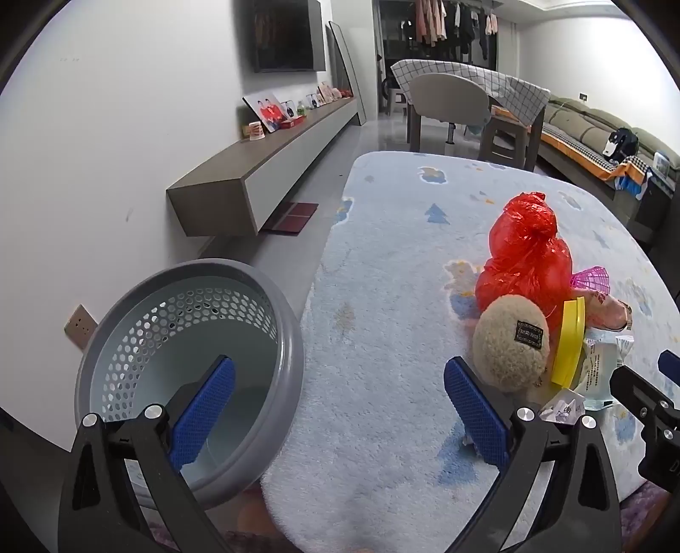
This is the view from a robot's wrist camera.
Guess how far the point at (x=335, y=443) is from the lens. I'd say 15 cm.
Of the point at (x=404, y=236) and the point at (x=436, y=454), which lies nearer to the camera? The point at (x=436, y=454), it seems.
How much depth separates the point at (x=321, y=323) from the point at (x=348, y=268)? The point at (x=348, y=268) sits 5 cm further back.
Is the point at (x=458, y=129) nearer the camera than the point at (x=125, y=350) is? No.
